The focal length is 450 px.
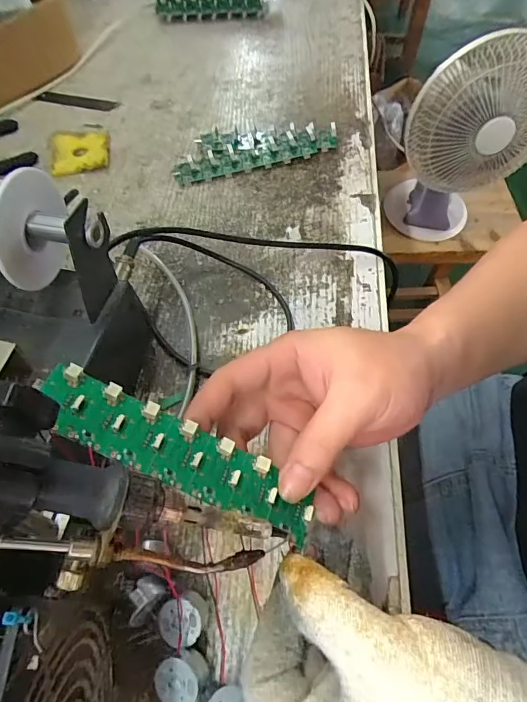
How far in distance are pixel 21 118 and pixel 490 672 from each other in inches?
23.24

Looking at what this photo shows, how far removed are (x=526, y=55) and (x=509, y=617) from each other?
2.020 ft

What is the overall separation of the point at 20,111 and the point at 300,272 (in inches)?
14.45

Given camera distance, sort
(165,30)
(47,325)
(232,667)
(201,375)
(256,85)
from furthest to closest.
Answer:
(165,30)
(256,85)
(201,375)
(47,325)
(232,667)

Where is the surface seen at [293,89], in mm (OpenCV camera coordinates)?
(32, -287, 490)

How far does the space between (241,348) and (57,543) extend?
0.663 feet

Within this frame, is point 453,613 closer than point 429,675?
No

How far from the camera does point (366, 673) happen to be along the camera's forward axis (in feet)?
0.515

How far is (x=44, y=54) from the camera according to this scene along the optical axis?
0.514m

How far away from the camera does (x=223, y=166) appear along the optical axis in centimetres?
42.7

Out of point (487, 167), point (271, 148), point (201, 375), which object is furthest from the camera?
point (487, 167)

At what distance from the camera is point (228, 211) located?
1.338 feet

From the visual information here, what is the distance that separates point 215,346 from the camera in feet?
1.112

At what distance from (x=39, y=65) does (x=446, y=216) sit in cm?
66.6

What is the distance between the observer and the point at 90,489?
15.7 centimetres

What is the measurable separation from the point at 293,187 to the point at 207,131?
123 millimetres

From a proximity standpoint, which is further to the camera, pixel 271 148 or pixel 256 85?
pixel 256 85

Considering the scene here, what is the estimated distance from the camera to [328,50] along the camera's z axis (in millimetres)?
527

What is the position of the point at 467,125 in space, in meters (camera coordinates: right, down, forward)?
(0.271, -0.299, 0.594)

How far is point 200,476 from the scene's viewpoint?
0.207m

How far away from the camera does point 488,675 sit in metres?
0.155

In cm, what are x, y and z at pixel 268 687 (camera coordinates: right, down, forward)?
(0.2, 13.3, 17.7)

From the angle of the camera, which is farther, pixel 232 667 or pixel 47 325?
pixel 47 325
